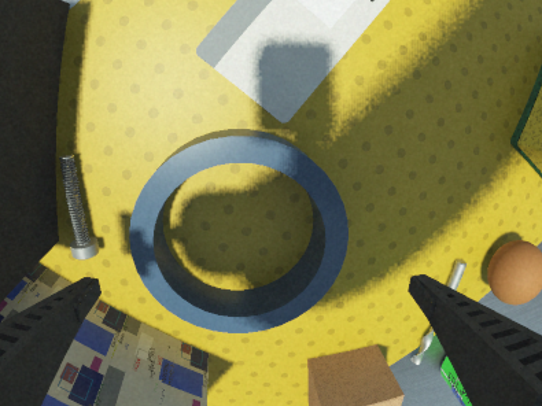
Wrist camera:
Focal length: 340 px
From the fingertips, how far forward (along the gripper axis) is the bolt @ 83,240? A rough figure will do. That'd be 0.05 m.
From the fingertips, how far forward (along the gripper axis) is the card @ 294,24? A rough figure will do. That'd be 0.06 m.
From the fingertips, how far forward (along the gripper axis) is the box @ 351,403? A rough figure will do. That'd be 0.02 m.
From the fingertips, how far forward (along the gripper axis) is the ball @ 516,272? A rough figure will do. That'd be 0.04 m.
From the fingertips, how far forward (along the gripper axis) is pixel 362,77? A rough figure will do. That'd be 0.07 m.
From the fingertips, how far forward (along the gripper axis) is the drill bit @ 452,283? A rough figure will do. That'd be 0.07 m.
